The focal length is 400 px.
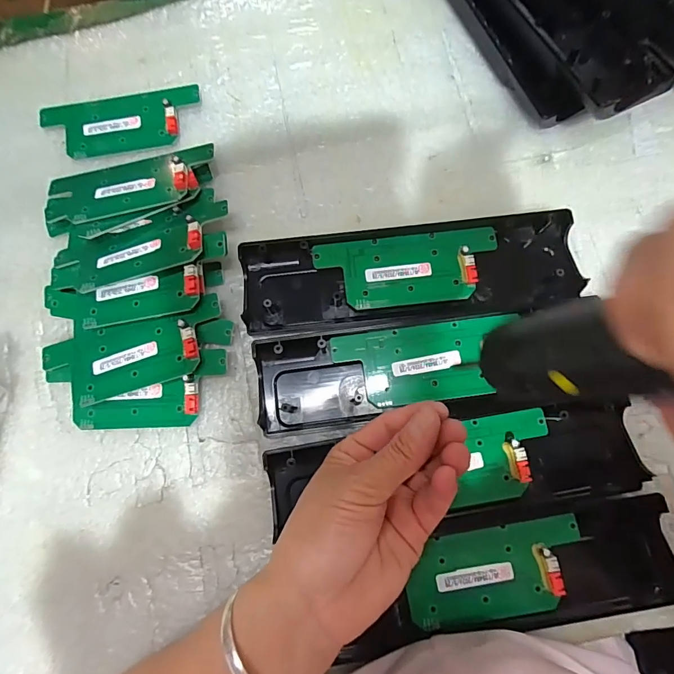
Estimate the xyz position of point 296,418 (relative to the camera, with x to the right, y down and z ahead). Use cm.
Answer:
(-2.9, 5.9, 28.9)

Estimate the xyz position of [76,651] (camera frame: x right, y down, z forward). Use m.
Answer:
(-0.172, 0.208, 0.264)

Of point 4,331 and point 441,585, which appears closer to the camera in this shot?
point 441,585

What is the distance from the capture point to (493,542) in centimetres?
26.1

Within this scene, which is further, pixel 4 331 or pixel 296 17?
pixel 296 17

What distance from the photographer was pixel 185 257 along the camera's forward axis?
0.280m

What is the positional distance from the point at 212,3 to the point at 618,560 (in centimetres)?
55.8

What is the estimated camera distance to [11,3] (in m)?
1.154

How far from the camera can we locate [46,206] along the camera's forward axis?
12.55 inches

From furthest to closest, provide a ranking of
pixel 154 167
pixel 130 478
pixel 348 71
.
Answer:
1. pixel 348 71
2. pixel 154 167
3. pixel 130 478

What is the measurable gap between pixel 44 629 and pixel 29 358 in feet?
0.613

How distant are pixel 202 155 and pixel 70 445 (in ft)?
0.787

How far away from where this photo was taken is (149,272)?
27.9 cm

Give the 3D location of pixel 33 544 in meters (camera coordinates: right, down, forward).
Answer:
(-0.212, 0.145, 0.278)

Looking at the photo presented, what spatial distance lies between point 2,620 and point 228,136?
39.4cm

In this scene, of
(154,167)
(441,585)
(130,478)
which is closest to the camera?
(441,585)

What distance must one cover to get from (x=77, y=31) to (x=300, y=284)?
33.0cm

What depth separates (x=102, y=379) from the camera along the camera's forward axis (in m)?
0.288

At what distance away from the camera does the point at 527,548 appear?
0.259m

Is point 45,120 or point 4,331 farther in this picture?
point 45,120

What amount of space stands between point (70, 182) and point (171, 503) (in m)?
0.266

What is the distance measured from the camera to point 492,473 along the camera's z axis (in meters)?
0.271

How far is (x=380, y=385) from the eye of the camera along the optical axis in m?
0.285
